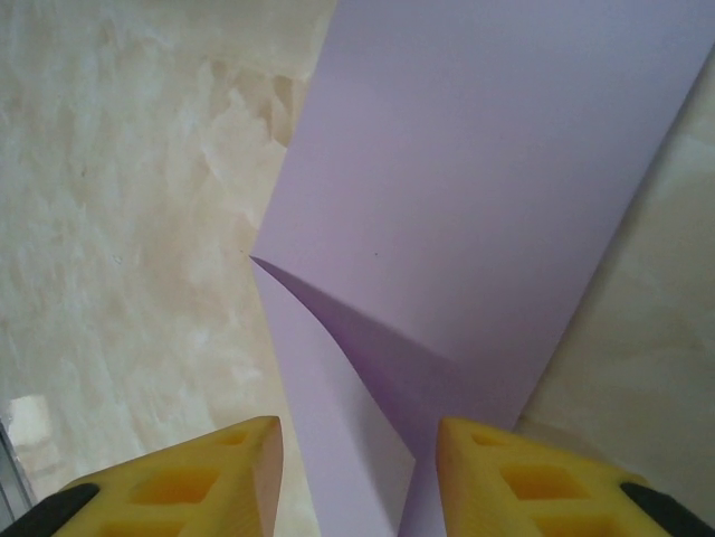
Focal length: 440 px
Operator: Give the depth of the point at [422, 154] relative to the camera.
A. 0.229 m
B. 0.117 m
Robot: B.
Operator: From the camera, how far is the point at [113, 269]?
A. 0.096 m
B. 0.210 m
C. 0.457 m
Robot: B.
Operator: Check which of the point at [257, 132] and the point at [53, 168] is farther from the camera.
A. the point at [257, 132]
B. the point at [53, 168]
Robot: B.
